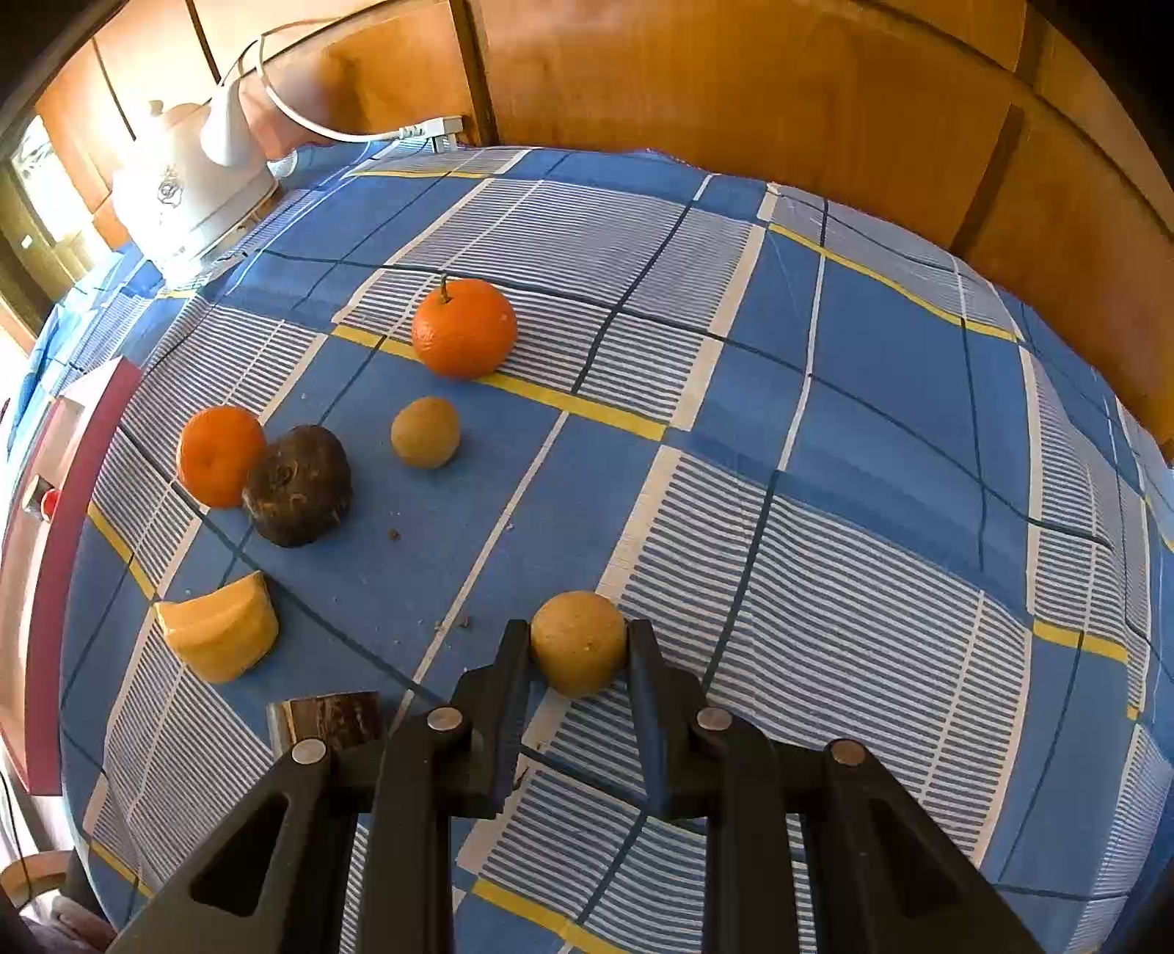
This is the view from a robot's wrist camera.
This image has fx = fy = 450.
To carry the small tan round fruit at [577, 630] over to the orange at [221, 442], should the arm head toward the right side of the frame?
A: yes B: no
B
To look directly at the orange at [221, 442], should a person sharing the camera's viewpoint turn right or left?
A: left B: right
A
